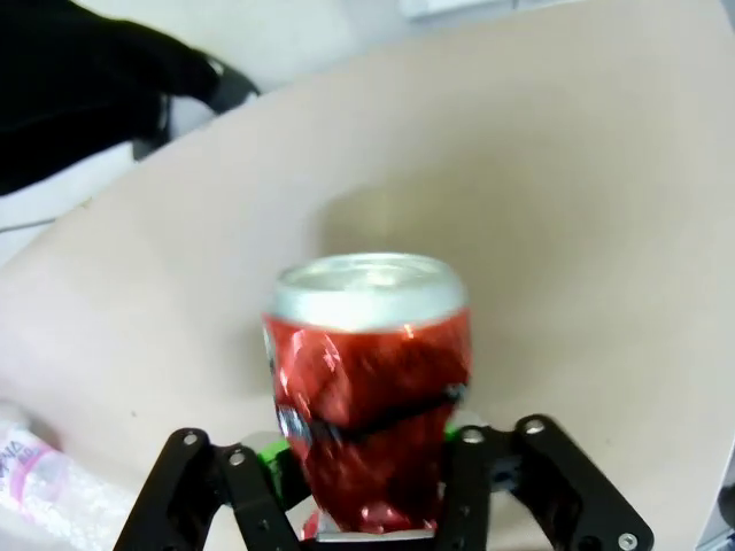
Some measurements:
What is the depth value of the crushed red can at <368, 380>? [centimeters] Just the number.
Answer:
9.4
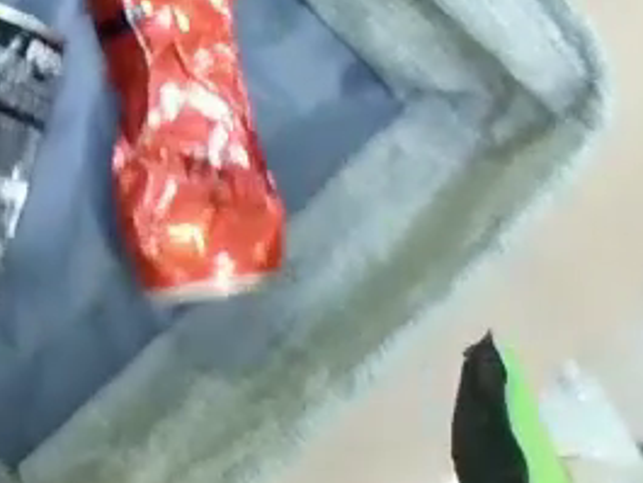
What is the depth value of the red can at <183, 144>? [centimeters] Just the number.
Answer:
28.4
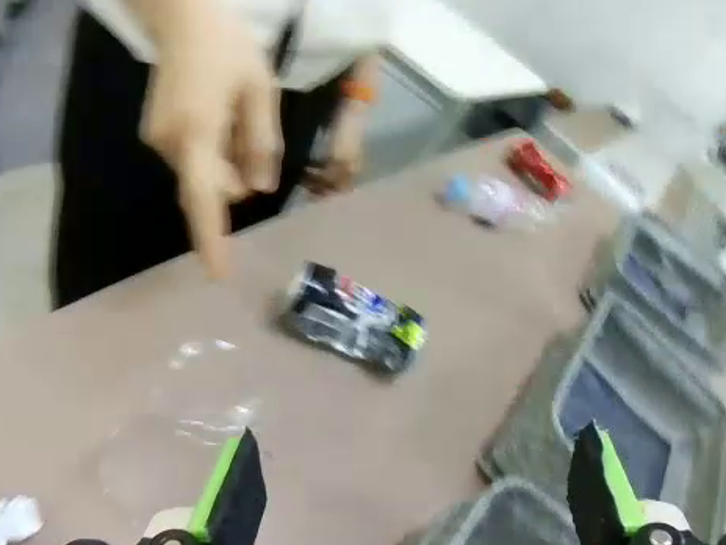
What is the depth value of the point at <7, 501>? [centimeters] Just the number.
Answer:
24.7
